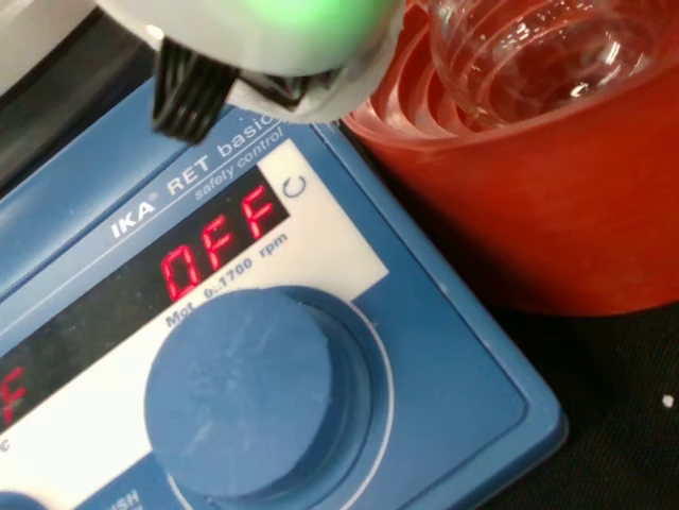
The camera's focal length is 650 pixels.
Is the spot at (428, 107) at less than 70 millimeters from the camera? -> nope
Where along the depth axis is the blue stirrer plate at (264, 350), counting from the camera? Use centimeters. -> 9.5 centimeters
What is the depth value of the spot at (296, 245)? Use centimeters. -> 11.8 centimeters
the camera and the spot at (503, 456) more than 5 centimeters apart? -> yep
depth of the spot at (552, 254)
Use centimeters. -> 11.7 centimeters
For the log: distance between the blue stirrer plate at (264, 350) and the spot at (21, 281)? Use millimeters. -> 75 millimeters
